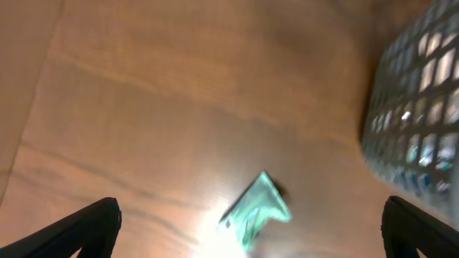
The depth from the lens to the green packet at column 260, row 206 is 37.0 centimetres.
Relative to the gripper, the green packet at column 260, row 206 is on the right.
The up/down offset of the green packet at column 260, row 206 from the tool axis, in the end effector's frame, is 20.1 centimetres down.
